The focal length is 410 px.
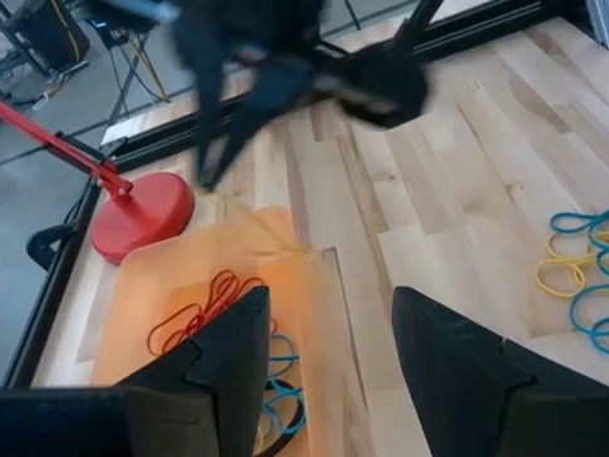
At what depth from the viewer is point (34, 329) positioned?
1.535 ft

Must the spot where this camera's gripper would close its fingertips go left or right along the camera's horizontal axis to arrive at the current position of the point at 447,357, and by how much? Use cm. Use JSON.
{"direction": "right", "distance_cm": 1.9}

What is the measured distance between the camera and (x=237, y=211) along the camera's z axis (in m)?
0.514

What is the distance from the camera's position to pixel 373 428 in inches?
11.87

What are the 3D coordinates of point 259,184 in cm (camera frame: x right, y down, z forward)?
(-5.9, -5.7, 53.4)

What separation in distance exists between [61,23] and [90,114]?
1.115m

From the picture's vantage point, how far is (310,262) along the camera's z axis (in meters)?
0.424

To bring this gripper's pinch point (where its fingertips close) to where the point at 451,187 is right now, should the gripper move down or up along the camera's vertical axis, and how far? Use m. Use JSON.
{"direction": "up", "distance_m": 0.063}

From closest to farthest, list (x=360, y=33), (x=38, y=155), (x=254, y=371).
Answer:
(x=254, y=371), (x=360, y=33), (x=38, y=155)

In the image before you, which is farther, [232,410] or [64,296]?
[64,296]

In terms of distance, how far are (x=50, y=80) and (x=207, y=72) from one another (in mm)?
4281

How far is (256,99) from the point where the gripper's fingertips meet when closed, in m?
0.126

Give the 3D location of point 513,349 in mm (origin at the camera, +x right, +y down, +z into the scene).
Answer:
(36, 21, 71)

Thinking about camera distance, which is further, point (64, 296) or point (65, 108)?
point (65, 108)

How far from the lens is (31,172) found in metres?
2.845

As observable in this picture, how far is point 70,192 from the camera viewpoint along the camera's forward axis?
2.492m

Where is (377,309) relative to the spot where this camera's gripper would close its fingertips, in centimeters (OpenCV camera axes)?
(5.7, 5.1, 25.5)

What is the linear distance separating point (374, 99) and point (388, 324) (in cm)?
21.3

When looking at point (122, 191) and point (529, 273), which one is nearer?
point (529, 273)

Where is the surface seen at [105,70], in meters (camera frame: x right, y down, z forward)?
(-1.763, -1.402, 3.597)

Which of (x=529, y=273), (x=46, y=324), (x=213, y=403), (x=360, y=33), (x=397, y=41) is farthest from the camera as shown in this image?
(x=360, y=33)

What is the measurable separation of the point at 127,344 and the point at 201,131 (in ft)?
0.925

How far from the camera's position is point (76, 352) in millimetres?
445

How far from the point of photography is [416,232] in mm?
403

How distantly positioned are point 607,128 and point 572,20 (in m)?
0.221

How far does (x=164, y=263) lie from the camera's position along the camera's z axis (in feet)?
1.433

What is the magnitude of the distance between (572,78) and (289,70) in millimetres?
429
